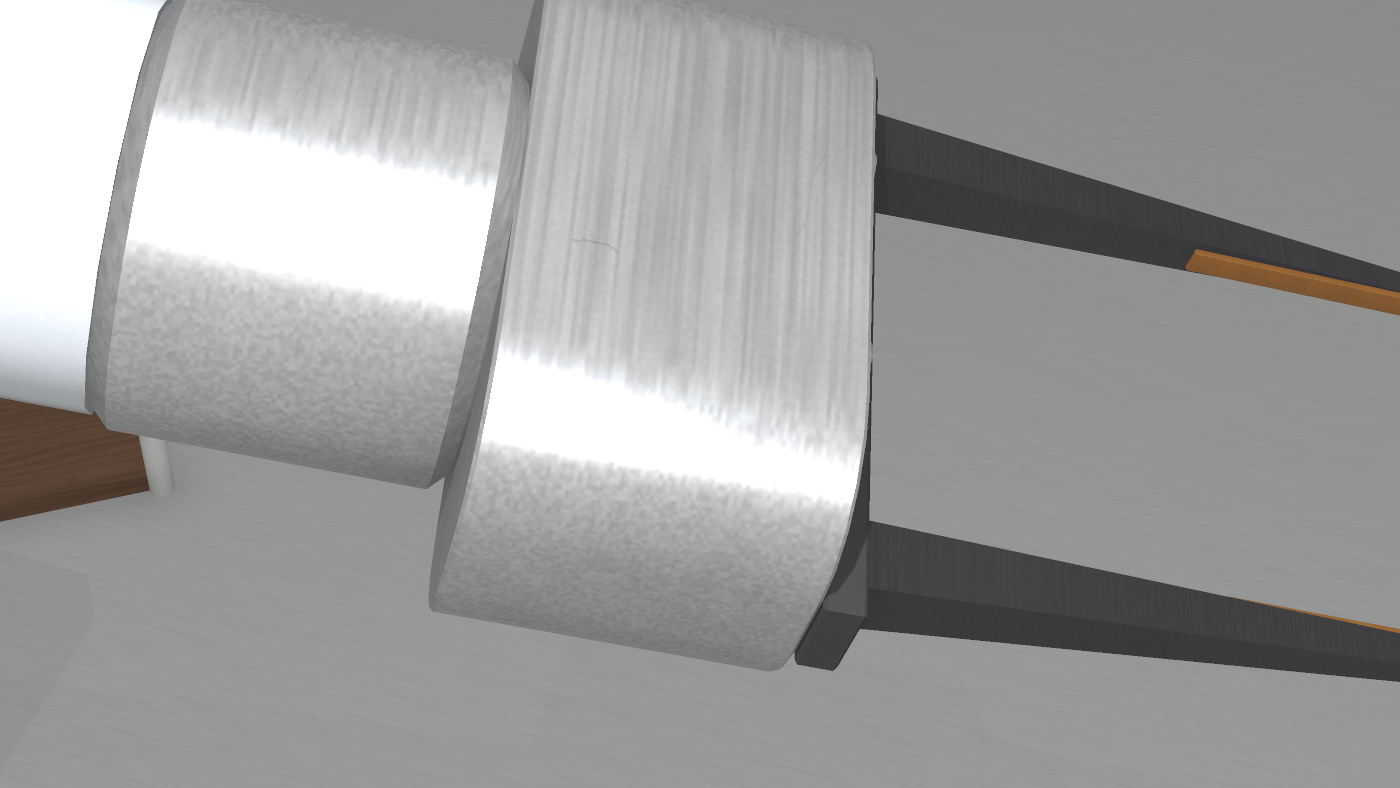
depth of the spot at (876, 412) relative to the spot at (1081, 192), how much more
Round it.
5 ft
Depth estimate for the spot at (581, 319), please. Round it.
1 ft
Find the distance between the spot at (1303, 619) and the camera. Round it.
1 ft
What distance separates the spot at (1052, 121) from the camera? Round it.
7 ft
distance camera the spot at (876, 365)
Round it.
6 ft
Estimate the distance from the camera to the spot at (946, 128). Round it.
7 ft
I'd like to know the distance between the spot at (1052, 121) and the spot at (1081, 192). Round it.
6 ft
